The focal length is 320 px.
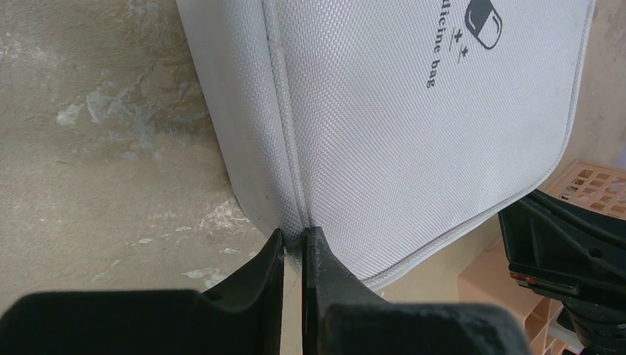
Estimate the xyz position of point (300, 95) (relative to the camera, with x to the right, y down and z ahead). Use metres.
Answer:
(-0.007, -0.033, 0.124)

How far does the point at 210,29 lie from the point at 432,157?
4.97 inches

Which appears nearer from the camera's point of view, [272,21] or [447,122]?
[272,21]

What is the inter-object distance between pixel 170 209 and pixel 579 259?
0.976 ft

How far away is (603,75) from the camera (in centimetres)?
48.9

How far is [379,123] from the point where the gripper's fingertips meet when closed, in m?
0.063

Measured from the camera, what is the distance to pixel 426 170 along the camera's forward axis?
176mm

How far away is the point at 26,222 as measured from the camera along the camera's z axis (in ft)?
0.509

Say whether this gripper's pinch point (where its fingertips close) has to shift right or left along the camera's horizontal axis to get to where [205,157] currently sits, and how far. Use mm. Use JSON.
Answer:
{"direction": "left", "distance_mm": 60}

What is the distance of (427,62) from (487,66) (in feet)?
0.161

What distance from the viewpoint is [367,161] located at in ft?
0.496

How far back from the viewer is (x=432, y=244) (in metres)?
0.197

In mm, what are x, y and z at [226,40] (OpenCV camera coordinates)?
(-33, -52, 116)

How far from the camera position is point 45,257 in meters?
0.165

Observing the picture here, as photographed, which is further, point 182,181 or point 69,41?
point 182,181

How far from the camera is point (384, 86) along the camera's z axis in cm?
14.3

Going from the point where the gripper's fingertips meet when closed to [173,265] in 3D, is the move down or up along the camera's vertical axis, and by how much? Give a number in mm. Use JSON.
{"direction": "down", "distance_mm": 30}

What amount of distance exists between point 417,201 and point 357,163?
0.174 feet

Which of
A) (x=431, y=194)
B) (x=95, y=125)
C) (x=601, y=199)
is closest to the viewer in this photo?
(x=95, y=125)

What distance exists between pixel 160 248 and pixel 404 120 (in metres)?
0.163

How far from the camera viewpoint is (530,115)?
0.211 meters

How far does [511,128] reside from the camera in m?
0.206

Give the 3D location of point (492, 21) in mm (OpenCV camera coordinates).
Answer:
(92, -84, 166)

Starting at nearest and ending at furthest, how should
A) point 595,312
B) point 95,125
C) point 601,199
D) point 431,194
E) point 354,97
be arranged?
point 354,97, point 95,125, point 431,194, point 595,312, point 601,199

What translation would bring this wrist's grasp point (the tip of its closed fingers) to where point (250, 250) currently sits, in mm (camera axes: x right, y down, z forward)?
(-42, 26, 86)

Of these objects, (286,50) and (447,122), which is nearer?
(286,50)
